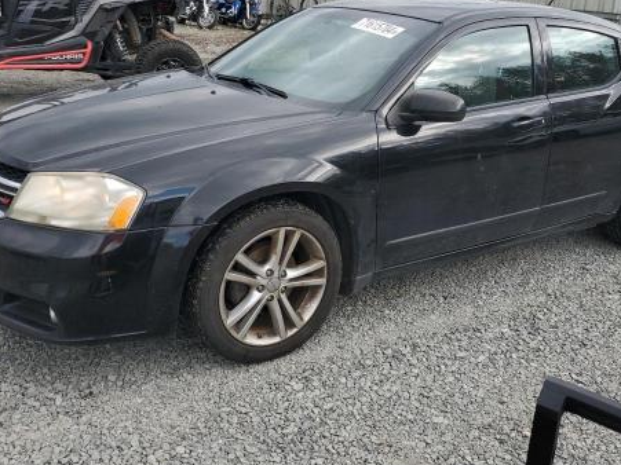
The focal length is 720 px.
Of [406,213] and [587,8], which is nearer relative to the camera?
[406,213]

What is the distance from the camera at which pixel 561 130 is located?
377 cm

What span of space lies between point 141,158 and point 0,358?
1076mm

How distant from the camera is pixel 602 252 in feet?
14.9

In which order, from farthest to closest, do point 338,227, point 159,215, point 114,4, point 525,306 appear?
point 114,4
point 525,306
point 338,227
point 159,215

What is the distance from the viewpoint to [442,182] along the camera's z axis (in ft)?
11.1

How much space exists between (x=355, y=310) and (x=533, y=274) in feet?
3.94

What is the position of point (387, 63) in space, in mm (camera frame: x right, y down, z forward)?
(366, -800, 3369)

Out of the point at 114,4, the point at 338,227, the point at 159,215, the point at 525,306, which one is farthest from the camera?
the point at 114,4

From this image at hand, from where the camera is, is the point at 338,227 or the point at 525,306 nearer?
the point at 338,227

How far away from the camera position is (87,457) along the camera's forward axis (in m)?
2.54

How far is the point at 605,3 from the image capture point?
39.8 ft

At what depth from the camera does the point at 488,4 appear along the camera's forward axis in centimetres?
385

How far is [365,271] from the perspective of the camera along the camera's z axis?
130 inches

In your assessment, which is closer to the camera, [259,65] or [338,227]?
[338,227]

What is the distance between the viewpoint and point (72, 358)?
10.3 feet

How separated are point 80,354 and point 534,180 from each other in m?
2.38

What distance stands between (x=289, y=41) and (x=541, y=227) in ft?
5.67

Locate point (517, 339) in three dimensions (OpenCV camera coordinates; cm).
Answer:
(99, 51, 344)

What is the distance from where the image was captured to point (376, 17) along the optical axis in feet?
12.3

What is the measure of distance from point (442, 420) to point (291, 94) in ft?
5.38

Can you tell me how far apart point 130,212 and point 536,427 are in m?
1.69

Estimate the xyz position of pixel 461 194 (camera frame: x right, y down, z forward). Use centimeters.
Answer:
(74, -18, 348)
